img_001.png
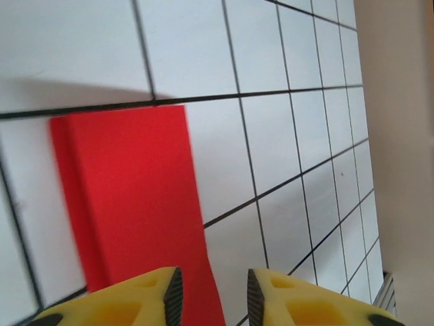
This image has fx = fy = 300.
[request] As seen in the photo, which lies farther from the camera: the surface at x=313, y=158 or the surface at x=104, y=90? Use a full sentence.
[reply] Measured from the camera, the farther of the surface at x=313, y=158 and the surface at x=104, y=90 is the surface at x=313, y=158.
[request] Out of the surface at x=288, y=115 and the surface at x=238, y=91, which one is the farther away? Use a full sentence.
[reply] Between the surface at x=288, y=115 and the surface at x=238, y=91, the more distant from the lens is the surface at x=288, y=115.
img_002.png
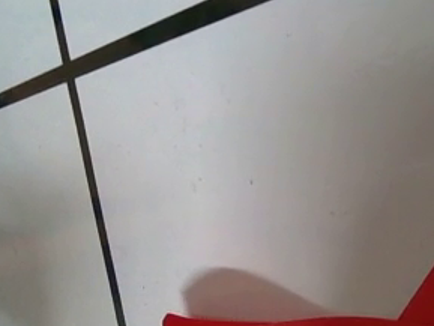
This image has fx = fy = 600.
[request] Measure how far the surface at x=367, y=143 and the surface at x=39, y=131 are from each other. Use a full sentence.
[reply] The real-world distance between the surface at x=367, y=143 and the surface at x=39, y=131 is approximately 101 mm.
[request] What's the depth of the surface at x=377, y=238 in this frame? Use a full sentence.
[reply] The surface at x=377, y=238 sits 83 mm from the camera.
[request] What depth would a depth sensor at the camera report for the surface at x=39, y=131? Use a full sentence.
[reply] The z-distance from the camera to the surface at x=39, y=131 is 159 mm.
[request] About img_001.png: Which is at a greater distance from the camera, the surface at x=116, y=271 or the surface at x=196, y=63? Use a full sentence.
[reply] Of the surface at x=116, y=271 and the surface at x=196, y=63, the one sitting further away is the surface at x=196, y=63.
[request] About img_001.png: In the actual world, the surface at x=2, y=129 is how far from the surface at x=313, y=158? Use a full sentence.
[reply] Measured in 3D, the distance from the surface at x=2, y=129 to the surface at x=313, y=158 is 342 mm.
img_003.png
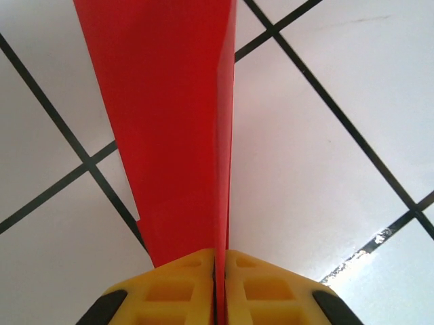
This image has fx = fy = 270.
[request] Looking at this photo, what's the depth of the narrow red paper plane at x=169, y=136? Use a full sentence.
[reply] From where the picture was taken, the narrow red paper plane at x=169, y=136 is about 115 mm away.
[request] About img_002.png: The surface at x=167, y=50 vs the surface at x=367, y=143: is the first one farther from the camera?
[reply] Yes
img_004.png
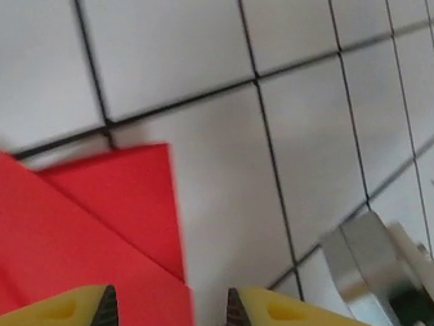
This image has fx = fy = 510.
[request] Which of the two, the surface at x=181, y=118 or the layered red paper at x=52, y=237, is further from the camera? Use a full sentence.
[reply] For the surface at x=181, y=118 versus the layered red paper at x=52, y=237, the deeper object is the surface at x=181, y=118.
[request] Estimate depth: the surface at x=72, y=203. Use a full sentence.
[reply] The distance from the camera to the surface at x=72, y=203 comes out to 158 mm.
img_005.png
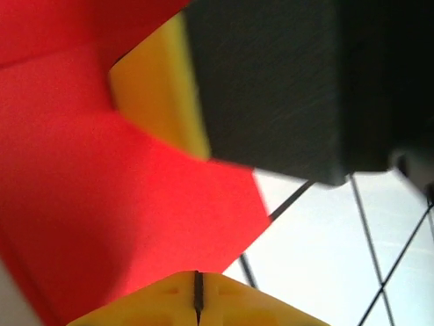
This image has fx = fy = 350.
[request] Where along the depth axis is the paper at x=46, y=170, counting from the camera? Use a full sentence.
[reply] The distance from the camera to the paper at x=46, y=170 comes out to 95 mm.
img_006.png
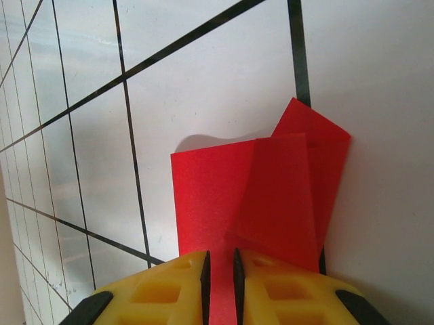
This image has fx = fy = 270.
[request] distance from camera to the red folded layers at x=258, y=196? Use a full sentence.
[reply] The red folded layers at x=258, y=196 appear at a camera distance of 83 mm.
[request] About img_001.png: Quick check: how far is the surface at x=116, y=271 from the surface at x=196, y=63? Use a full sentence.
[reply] The surface at x=196, y=63 lies at a distance from the surface at x=116, y=271 of about 166 mm.
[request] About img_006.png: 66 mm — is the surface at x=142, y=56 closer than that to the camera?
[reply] No
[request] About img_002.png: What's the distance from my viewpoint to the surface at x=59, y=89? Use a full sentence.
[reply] The picture puts the surface at x=59, y=89 at a depth of 148 mm.
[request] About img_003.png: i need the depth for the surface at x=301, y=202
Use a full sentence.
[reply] The picture puts the surface at x=301, y=202 at a depth of 114 mm.
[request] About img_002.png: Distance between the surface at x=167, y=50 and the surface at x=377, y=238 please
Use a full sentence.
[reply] The straight-line distance between the surface at x=167, y=50 and the surface at x=377, y=238 is 54 mm.
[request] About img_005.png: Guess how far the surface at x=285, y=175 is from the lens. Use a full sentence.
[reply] The surface at x=285, y=175 appears at a camera distance of 86 mm.
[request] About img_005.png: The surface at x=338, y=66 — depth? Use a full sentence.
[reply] The range from the camera to the surface at x=338, y=66 is 73 mm.
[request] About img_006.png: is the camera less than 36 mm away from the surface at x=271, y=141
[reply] No
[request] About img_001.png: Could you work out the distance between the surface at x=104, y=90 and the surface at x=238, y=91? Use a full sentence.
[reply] A string stretched from the surface at x=104, y=90 to the surface at x=238, y=91 would measure 136 mm.
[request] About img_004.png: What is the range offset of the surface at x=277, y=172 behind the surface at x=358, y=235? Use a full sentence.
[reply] The depth of the surface at x=277, y=172 minus the depth of the surface at x=358, y=235 comes out to 81 mm.
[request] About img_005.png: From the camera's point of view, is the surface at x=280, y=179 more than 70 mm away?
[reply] Yes
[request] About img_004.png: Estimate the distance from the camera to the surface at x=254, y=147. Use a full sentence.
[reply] Seen from the camera, the surface at x=254, y=147 lies at a depth of 251 mm.
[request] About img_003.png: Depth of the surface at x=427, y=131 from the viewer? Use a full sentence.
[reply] The picture puts the surface at x=427, y=131 at a depth of 116 mm.
